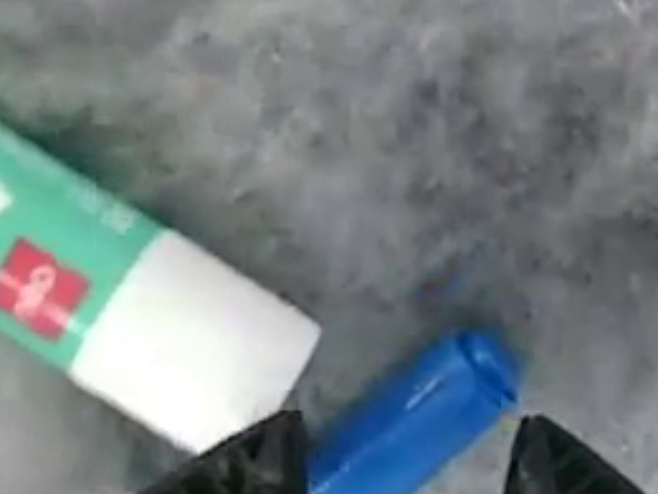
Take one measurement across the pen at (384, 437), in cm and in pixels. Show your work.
Actual span ≈ 1.2 cm
Endpoints: (356, 405), (424, 483)
Span in the image = √((424 − 356)² + (483 − 405)²) = 103 px
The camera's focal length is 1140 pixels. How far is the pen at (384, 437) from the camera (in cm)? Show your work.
Depth = focal length × actual span / span in the image = 1140 × 1.2 / 103 = 13.3 cm
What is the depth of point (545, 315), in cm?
13.2
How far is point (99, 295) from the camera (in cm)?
12.4
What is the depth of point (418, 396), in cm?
12.7
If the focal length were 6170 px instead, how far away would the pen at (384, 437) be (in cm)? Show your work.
Depth = focal length × actual span / span in the image = 6170 × 1.2 / 103 = 71.9 cm
